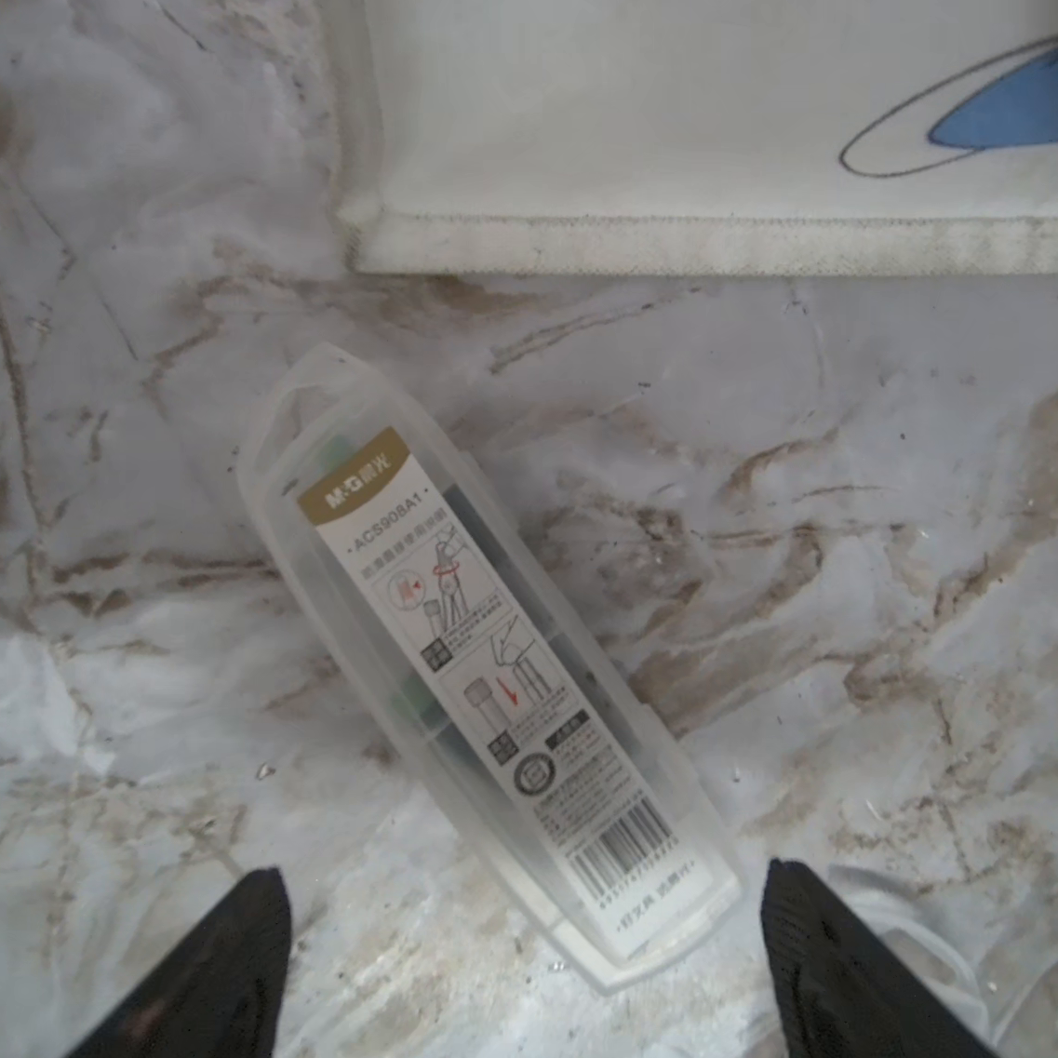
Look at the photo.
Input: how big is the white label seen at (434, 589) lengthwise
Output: Along its longest axis, the white label seen at (434, 589) measures 111 mm.
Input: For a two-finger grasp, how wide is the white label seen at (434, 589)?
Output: The span of the white label seen at (434, 589) from edge to edge is 24 mm.
